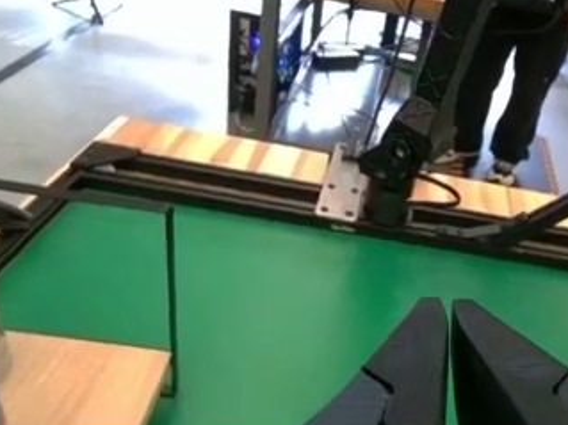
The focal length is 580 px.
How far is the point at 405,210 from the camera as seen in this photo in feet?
2.258

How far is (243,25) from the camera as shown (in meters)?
2.540

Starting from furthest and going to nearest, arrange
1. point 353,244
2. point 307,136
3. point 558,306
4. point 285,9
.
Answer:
point 307,136, point 285,9, point 353,244, point 558,306

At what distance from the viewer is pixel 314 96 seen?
274.3 cm

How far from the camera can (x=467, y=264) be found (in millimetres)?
676

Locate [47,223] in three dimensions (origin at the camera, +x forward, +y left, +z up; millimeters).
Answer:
(684, 251, -12)

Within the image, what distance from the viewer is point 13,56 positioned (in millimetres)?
3106

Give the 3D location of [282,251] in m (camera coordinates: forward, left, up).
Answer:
(0.676, -0.001, -0.045)

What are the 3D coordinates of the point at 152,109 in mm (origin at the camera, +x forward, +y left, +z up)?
(2733, 566, 458)

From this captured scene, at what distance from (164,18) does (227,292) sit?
3574 mm

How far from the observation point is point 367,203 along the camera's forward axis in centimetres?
70.0

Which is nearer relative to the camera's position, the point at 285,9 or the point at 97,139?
the point at 97,139

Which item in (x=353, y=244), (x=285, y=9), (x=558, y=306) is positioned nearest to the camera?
(x=558, y=306)

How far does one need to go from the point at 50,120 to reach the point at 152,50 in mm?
964

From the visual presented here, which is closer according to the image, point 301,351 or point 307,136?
point 301,351

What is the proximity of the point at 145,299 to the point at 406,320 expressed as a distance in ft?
1.721

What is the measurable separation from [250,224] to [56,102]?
2239 mm

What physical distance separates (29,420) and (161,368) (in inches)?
3.55

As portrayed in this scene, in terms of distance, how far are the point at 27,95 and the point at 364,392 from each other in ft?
9.648

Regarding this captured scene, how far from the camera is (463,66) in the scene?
57.2cm

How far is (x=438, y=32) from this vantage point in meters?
0.567

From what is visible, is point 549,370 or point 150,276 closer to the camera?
point 549,370

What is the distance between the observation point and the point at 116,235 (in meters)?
0.675
